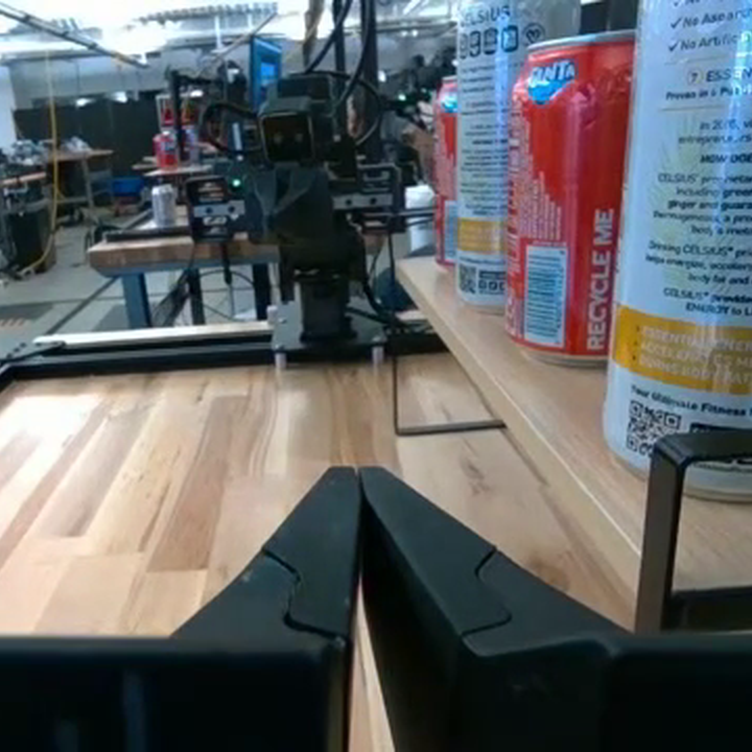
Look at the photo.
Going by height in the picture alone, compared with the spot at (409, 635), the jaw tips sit higher.
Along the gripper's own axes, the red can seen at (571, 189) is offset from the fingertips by 9 centimeters to the right, 4 centimeters up and 16 centimeters forward.
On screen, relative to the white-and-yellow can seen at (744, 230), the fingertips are lower.
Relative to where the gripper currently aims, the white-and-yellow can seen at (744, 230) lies 9 centimeters to the right and 4 centimeters up.
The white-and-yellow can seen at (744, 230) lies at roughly 15 centimeters from the camera.
